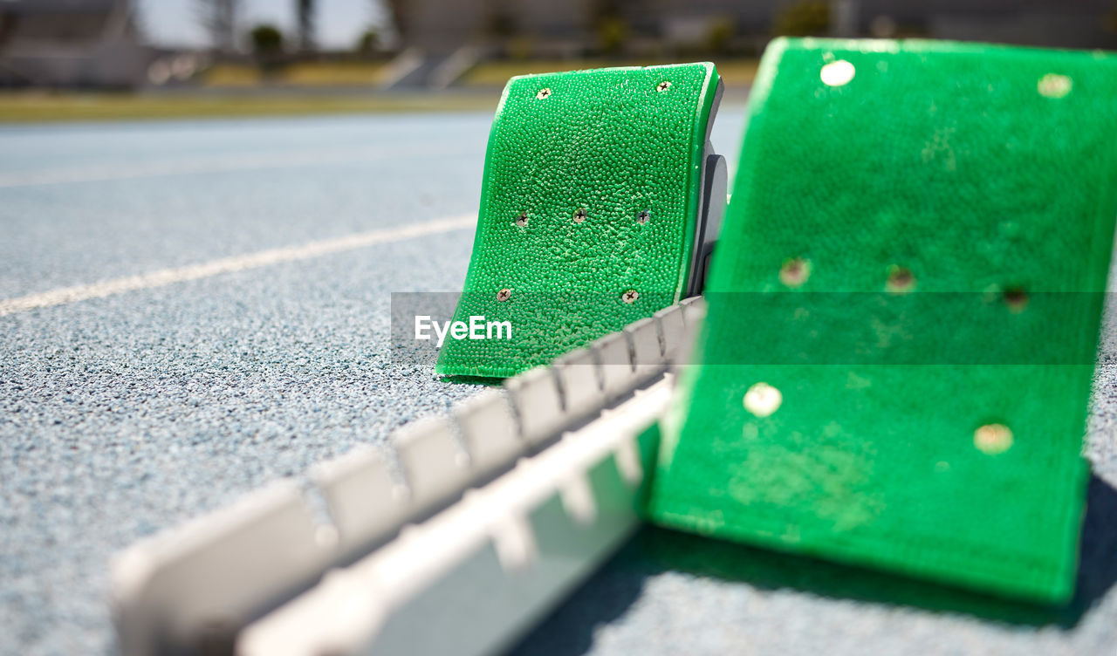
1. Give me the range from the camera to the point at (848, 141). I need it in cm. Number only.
43.2
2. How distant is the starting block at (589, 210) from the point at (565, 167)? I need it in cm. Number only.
2.5
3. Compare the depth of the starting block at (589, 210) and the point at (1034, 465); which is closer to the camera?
point at (1034, 465)
